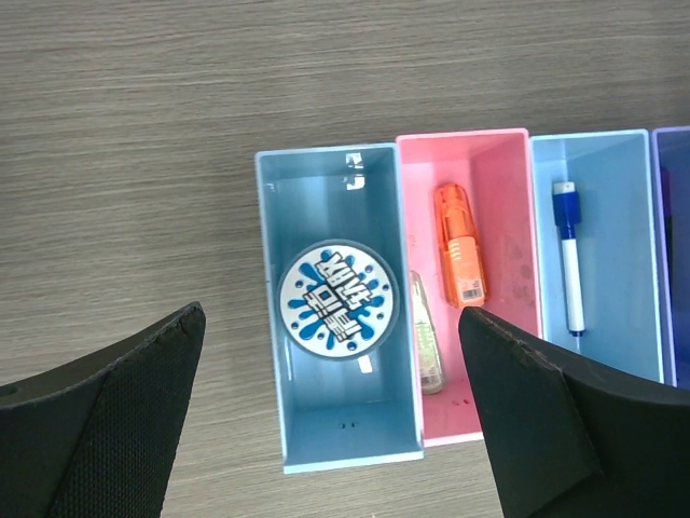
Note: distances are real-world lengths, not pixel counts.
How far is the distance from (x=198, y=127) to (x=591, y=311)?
304 mm

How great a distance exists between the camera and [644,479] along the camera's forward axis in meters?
0.065

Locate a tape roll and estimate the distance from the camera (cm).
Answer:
(336, 297), 22.0 cm

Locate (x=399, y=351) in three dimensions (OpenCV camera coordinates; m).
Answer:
(0.031, 0.053, 0.248)

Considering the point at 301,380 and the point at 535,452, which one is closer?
the point at 535,452

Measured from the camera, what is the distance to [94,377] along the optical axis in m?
0.083

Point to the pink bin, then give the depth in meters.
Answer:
(505,237), 0.264 meters

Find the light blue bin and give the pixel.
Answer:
[615,270]

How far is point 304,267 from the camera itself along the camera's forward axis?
21.6cm

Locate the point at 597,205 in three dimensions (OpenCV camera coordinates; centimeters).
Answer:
(17.0, -3.8, 28.3)

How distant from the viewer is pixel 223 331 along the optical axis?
0.286 meters

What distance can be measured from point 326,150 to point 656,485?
0.186 m

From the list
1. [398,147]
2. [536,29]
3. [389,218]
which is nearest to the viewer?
[398,147]

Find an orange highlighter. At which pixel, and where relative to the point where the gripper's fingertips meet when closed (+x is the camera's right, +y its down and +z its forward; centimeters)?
(458, 243), offset (8.0, -3.0, 13.9)

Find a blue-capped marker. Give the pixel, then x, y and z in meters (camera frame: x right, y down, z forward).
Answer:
(568, 259), at (0.163, -0.001, 0.308)

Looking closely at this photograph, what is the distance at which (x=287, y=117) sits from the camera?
0.287 metres

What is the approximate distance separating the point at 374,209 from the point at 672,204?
0.210m

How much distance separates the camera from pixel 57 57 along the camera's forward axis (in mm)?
270

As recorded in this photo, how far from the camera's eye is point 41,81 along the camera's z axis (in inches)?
10.58

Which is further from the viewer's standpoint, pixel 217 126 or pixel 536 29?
pixel 536 29

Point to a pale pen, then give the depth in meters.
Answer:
[426, 340], 0.297 meters

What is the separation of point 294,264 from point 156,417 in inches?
4.55

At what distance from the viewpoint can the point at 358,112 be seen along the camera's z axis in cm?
29.3
